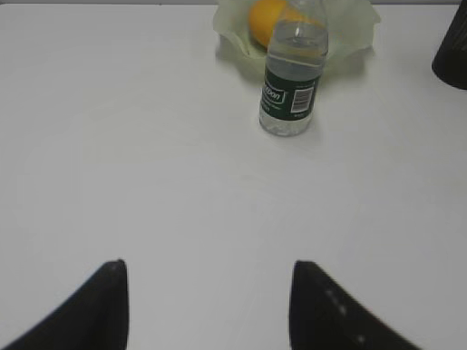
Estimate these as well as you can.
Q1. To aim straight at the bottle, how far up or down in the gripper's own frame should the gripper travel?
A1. up 3.9 cm

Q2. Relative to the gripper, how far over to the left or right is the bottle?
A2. right 8.9 cm

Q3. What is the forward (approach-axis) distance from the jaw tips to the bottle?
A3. approximately 33.7 cm

